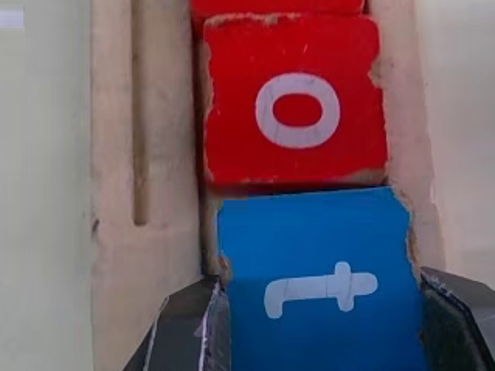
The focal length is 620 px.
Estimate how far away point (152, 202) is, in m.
0.106
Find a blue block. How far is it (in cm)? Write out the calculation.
Position in the image: (323, 287)
Edge pixels: (229, 300), (417, 285)
Size in the image = √((417 - 229)² + (300 - 285)²) = 189 px
True size ≈ 2.8 cm
Depth = focal length × true size / size in the image = 620 × 2.8 / 189 = 9.2 cm
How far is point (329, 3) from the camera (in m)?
0.108
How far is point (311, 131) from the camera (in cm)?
10.4
